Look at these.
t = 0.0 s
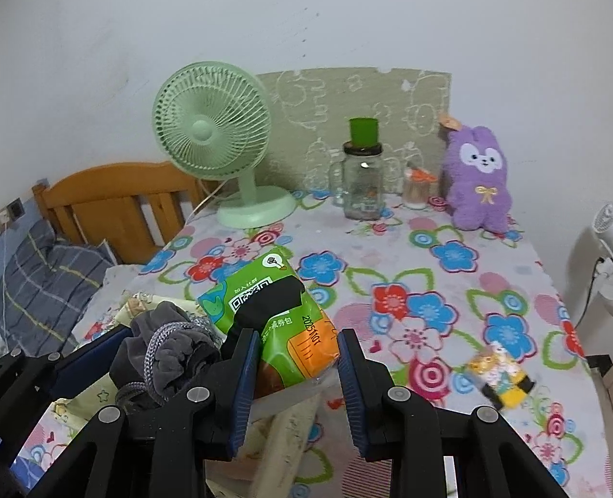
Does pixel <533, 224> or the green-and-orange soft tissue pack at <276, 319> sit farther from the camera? pixel <533, 224>
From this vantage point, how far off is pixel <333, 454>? 22 centimetres
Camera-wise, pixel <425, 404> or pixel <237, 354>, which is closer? pixel <425, 404>
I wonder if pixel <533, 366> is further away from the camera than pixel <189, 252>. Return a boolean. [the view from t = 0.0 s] false
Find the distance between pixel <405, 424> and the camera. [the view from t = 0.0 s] 6 centimetres
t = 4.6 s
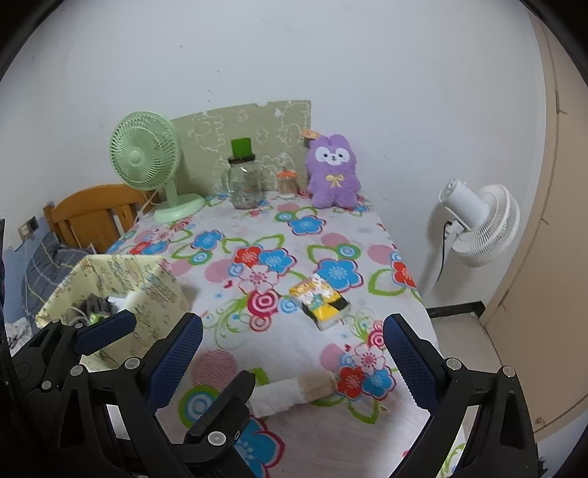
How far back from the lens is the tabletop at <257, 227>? 50 centimetres
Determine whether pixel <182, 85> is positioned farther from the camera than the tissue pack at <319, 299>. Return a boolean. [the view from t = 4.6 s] true
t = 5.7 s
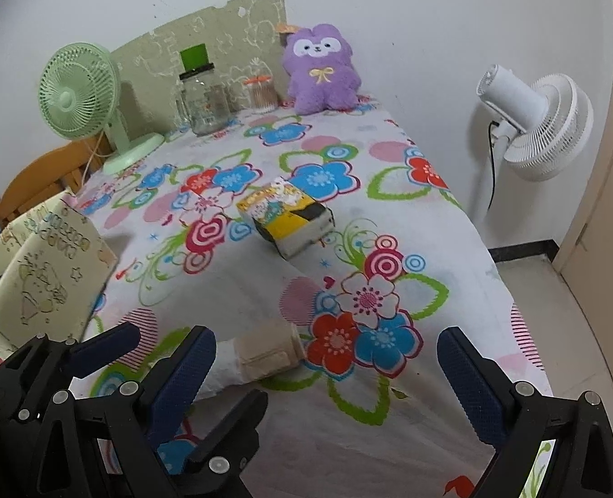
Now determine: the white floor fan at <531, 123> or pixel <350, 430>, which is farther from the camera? the white floor fan at <531, 123>
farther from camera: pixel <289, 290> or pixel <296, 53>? pixel <296, 53>
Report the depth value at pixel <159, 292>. 21 centimetres
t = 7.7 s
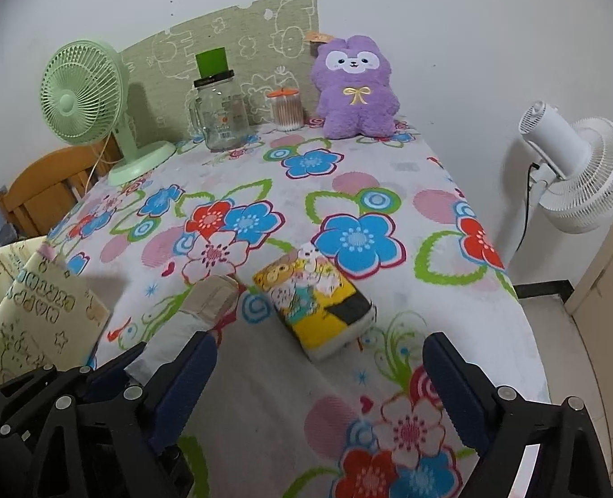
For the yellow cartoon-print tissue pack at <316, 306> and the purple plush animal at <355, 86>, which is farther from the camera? the purple plush animal
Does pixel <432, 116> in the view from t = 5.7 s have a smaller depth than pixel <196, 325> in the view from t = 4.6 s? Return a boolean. false
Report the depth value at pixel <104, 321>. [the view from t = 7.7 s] 20 centimetres
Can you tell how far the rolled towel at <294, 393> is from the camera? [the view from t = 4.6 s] 19 centimetres
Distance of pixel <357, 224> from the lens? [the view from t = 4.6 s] 50 centimetres
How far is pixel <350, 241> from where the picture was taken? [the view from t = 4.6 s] 44 centimetres
